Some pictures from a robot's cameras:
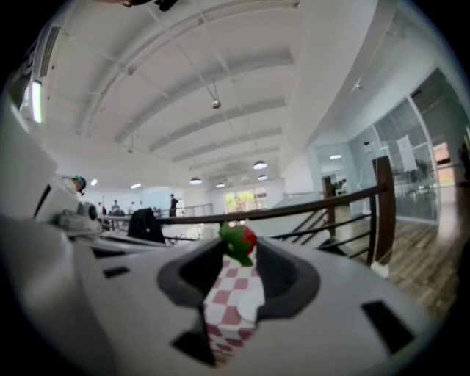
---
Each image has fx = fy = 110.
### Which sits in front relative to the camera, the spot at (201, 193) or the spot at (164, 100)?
The spot at (164, 100).

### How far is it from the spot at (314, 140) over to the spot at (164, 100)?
374 cm.

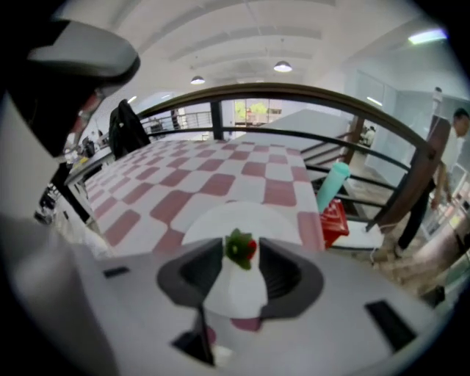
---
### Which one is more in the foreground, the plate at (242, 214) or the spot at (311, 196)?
The plate at (242, 214).

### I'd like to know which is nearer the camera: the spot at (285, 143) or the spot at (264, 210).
The spot at (264, 210).

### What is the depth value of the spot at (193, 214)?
18 cm.

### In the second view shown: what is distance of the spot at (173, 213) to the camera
18 cm.

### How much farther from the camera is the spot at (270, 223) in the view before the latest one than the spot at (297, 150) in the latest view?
175 cm.

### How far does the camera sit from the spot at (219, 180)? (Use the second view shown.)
26 cm.

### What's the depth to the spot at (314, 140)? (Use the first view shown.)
218 cm.

